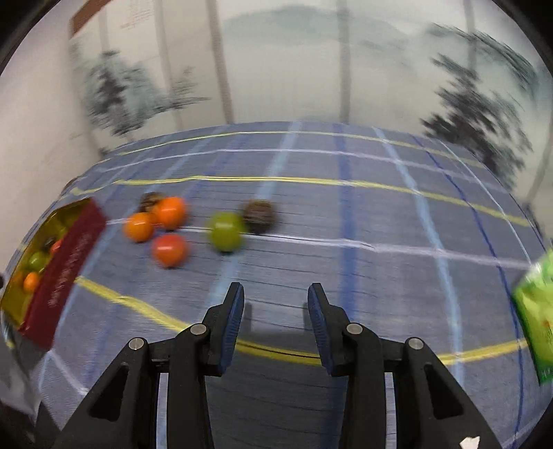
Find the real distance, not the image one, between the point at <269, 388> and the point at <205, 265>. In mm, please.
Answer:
125 millimeters
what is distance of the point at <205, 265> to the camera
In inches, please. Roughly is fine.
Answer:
8 inches
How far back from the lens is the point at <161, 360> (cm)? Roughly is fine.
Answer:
6 centimeters
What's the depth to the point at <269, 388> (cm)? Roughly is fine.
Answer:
11 centimeters
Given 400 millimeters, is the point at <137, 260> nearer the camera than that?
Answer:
yes
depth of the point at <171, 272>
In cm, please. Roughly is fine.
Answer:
19 centimeters
